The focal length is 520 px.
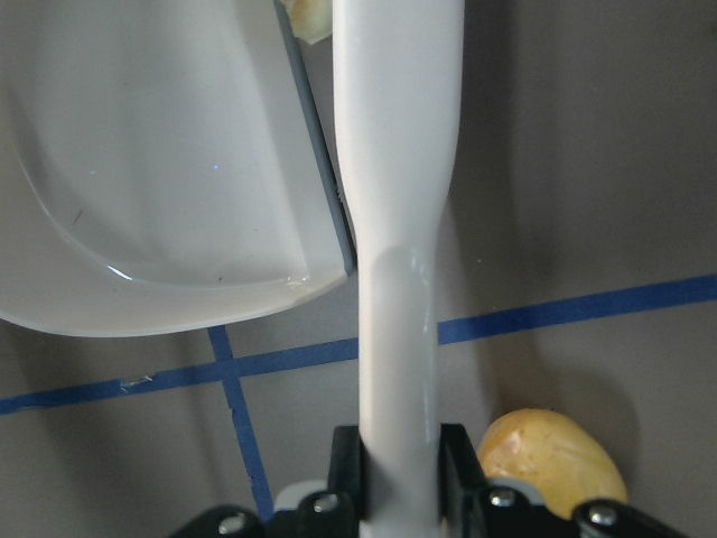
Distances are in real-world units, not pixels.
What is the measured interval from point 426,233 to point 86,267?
7.35 inches

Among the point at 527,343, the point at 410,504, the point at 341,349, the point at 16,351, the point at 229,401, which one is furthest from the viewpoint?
the point at 16,351

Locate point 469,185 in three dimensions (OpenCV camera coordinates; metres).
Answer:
(0.046, -0.036, 0.217)

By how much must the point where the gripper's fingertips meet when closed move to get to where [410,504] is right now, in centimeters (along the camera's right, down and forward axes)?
(0.2, 0.6, -1.9)

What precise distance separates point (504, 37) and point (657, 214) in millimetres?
91

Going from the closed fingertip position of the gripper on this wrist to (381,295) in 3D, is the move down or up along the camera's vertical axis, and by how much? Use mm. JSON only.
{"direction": "up", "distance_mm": 51}

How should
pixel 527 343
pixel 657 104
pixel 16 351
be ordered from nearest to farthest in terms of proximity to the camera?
pixel 657 104 → pixel 527 343 → pixel 16 351

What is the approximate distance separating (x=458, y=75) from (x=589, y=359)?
0.130 metres

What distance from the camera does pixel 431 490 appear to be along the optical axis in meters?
0.143

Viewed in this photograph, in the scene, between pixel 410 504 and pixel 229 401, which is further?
pixel 229 401

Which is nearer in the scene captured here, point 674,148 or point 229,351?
point 674,148

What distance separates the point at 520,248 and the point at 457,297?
1.33 inches

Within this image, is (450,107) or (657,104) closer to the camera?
(450,107)

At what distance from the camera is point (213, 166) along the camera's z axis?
0.786 ft

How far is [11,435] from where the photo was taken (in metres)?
0.318

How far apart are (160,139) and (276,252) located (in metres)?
0.077

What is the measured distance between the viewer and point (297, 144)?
226 mm

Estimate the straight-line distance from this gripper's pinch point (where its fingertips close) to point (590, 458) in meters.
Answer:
0.077

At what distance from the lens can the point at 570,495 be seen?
18.3 centimetres

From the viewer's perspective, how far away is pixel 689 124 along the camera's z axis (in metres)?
0.192

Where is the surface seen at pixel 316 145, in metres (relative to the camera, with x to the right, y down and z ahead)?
(-0.019, -0.054, 0.224)

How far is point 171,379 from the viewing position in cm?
27.7

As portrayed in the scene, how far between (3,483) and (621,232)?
38.2 centimetres

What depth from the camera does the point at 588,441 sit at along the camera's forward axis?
19.5 centimetres

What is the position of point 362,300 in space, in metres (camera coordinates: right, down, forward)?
(0.001, 0.009, 0.155)

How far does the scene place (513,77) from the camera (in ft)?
0.674

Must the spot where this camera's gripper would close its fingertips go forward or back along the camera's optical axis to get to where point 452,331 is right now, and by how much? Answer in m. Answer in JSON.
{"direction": "forward", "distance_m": 0.069}
